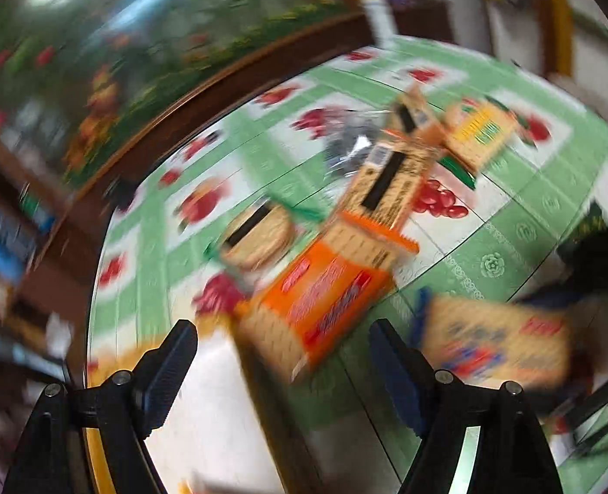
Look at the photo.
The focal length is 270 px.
Input: How far from the camera would you say the orange cracker pack @ <321, 300> is (meters)?
Output: 0.160 m
Input: Give me the range from the camera to the tan pack @ <387, 188>. (Unit: meters)
Output: 0.200 m
Input: which is nearer, point <69, 180> or point <342, 435>
Output: Point <342, 435>
Input: I'd like the distance from the camera to point <299, 29>. (Unit: meters)
Output: 0.962 m
Input: Please tell me the depth of point <442, 274> as seen from the camera. (Unit: meters)
Output: 0.177 m
Input: how far away is point <346, 46> from the camera in this shot
(Unit: meters)
Output: 1.049 m
Input: Need depth of point <385, 160> from the camera. (Unit: meters)
Output: 0.210 m
Input: what is distance of point <289, 308> to the camera
(Unit: meters)
Output: 0.164 m
